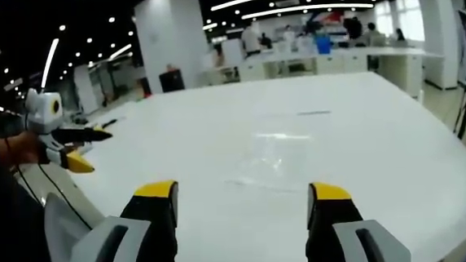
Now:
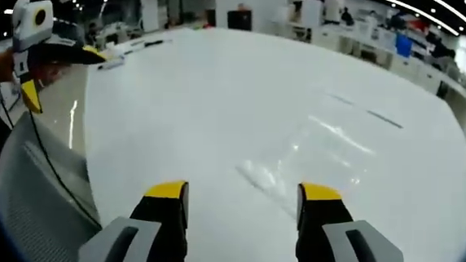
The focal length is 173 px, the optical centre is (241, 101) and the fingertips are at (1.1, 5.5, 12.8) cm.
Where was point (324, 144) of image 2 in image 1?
[275, 148]
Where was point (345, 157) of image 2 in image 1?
[294, 152]
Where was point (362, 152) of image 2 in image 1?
[307, 144]
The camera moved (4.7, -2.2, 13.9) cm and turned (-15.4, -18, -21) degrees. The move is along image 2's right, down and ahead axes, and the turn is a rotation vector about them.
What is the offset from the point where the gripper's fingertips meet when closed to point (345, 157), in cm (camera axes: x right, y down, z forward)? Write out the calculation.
Match in image 1: (294, 152)
Lens distortion: too large to triangulate
Depth ≈ 25.8 cm
Right of the camera ≈ 18.8 cm
Down from the camera ≈ 10.1 cm
Offset = (right, down, depth) - fingertips = (18.8, 10.1, 25.8) - (1.1, 5.5, 12.8) = (17.7, 4.6, 13.0) cm
Would closing now pinch that exact spot? no
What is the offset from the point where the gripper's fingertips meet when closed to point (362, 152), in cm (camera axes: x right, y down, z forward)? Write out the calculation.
Match in image 1: (307, 144)
Lens distortion: too large to triangulate
Depth ≈ 26.4 cm
Right of the camera ≈ 23.3 cm
Down from the camera ≈ 9.7 cm
Offset = (right, down, depth) - fingertips = (23.3, 9.7, 26.4) - (1.1, 5.5, 12.8) = (22.2, 4.2, 13.6) cm
Would closing now pinch that exact spot? no
